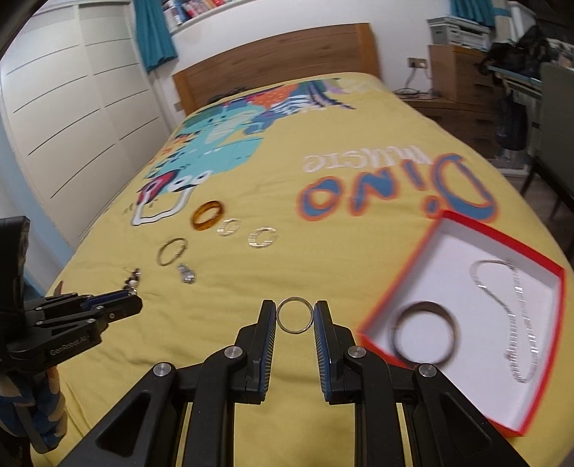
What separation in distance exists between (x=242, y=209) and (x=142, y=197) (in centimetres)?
51.3

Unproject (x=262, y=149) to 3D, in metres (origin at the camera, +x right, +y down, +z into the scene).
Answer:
(-0.075, -0.252, 0.668)

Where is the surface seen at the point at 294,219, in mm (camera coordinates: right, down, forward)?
(12, -23, 374)

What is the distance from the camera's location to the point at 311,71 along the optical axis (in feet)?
4.570

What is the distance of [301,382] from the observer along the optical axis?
195 mm

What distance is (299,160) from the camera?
537mm

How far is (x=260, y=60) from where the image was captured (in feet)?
4.501

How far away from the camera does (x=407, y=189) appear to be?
347 millimetres

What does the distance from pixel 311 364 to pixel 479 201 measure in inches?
14.28

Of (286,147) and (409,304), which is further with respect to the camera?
(286,147)

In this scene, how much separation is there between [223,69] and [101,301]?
1.869 m

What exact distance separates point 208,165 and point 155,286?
1.469 feet

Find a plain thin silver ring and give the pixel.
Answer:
(294,319)

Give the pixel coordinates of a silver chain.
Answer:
[517,318]

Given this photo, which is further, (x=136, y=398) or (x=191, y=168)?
(x=191, y=168)

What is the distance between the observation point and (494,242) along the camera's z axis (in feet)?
0.691

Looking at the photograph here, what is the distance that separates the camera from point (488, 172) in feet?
1.169

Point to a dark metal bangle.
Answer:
(425, 336)

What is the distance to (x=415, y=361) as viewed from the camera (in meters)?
0.175

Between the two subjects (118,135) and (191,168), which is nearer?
(191,168)
